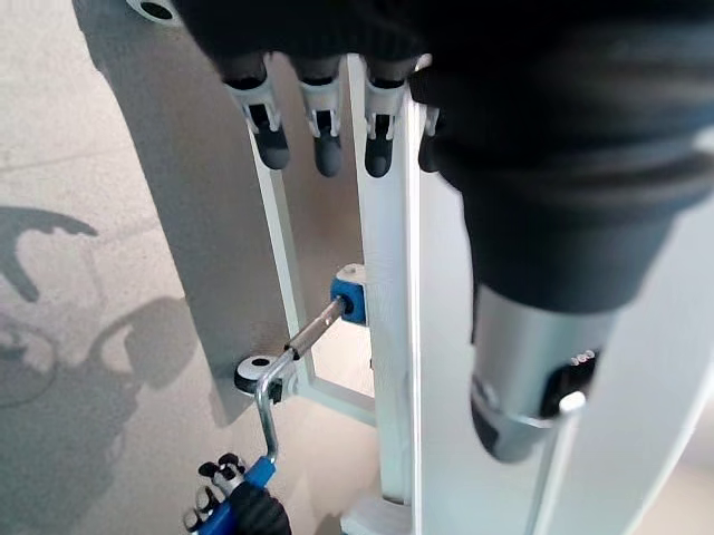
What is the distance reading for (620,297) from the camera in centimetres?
6.1

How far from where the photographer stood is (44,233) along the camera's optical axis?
45.2 cm

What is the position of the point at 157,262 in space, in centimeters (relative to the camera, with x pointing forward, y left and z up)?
(57.1, 33.8, 4.2)

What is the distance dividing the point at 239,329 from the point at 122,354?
209 millimetres

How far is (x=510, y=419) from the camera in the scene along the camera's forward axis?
0.081 metres

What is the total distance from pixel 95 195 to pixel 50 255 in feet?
0.323

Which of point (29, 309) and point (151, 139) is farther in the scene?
point (151, 139)

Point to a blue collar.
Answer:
[351,295]

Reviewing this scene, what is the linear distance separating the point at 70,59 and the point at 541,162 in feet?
2.053

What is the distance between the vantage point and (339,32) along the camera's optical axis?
6.8cm

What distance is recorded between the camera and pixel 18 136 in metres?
0.414

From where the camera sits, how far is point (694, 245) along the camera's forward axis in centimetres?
18.8

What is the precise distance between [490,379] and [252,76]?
116mm

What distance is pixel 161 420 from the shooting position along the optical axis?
615 millimetres

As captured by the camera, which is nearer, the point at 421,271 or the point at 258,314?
the point at 421,271

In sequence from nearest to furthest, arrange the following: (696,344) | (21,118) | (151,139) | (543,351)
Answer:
(543,351) → (696,344) → (21,118) → (151,139)

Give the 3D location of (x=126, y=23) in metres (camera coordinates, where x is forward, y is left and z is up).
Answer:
(0.490, 0.337, 0.374)

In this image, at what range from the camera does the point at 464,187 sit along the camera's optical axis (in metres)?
0.065
